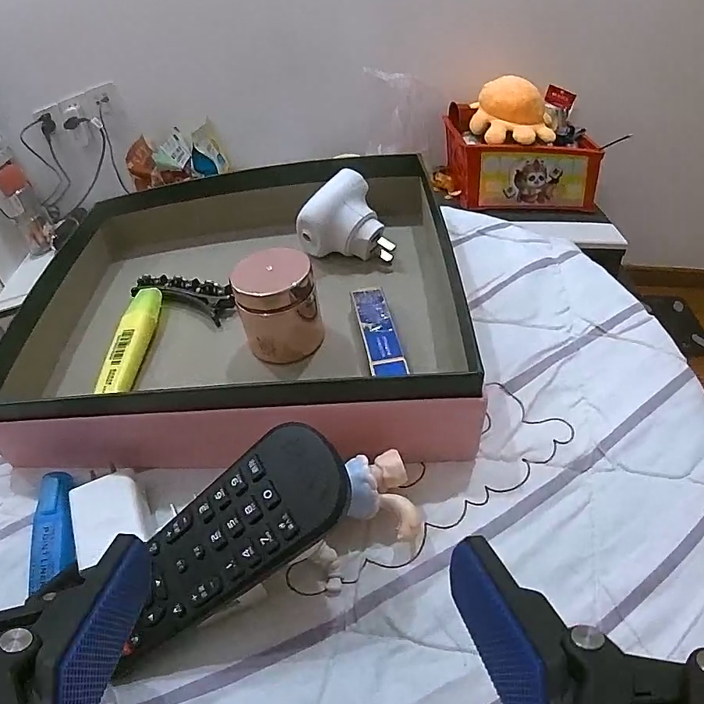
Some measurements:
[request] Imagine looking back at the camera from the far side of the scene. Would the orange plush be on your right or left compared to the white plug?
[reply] left
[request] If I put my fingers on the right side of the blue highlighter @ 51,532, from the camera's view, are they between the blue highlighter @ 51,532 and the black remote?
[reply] yes
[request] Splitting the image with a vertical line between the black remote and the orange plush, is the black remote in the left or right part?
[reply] left
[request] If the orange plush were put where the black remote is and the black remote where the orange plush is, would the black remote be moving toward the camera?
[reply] no
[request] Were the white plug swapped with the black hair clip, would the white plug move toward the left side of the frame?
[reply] yes
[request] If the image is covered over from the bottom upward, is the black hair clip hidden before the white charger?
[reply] no
